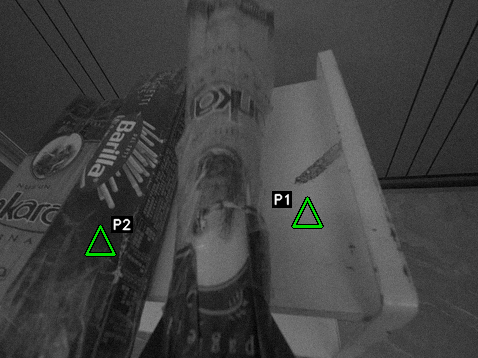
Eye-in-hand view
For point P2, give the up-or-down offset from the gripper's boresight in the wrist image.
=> Up: 0.6 inches.
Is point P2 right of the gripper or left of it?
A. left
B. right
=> A
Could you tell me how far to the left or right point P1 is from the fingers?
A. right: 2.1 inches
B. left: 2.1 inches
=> A
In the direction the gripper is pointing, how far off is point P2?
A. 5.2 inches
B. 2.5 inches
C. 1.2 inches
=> C
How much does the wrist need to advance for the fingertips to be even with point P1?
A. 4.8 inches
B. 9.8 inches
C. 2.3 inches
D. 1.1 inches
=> C
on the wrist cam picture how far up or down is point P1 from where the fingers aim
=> Up: 0.6 inches.
